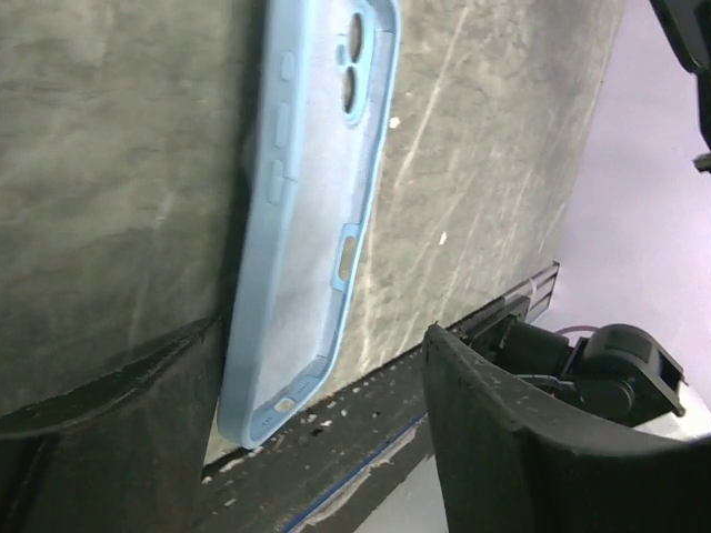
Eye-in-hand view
1. How much distance separates the camera from the spot at x=626, y=174?
[A] 1022 millimetres
[B] 642 millimetres
B
2. Is the spot at x=106, y=215 less than 300 millimetres out from the lens?
[A] No
[B] Yes
B
3. Judging from the image, how far is the spot at x=106, y=215 from the spot at x=626, y=174?
[A] 368 millimetres
[B] 198 millimetres
[C] 107 millimetres
[D] 682 millimetres
D
4. Give the 3D distance separating the spot at x=583, y=329 and the spot at x=91, y=28.
[A] 716 millimetres
[B] 1295 millimetres
[C] 396 millimetres
[D] 2342 millimetres
A
5. Compute the norm of the vector from the spot at x=347, y=295 to the spot at x=133, y=337.
[A] 209 millimetres
[B] 99 millimetres
[C] 143 millimetres
B
6. Are the camera and the spot at x=133, y=337 less than 200 millimetres apart?
[A] Yes
[B] No
A
7. Camera-to-spot at x=91, y=28 range?
[A] 151 millimetres
[B] 101 millimetres
B
